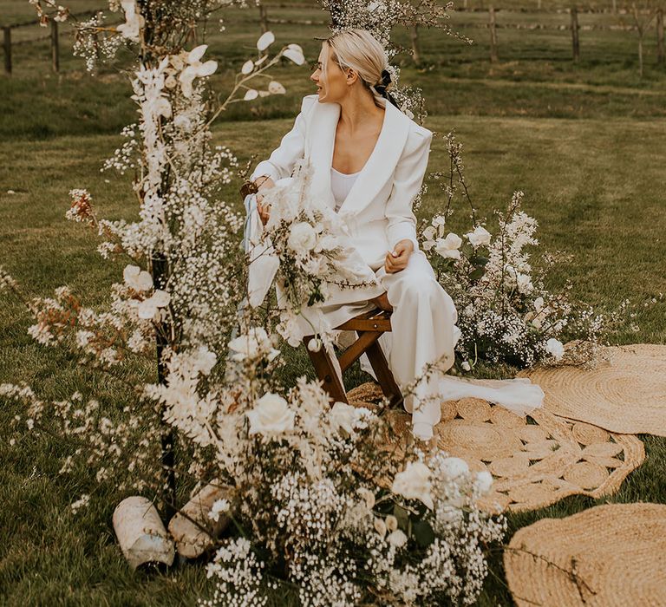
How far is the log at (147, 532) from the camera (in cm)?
278.1
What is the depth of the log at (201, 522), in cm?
279.3
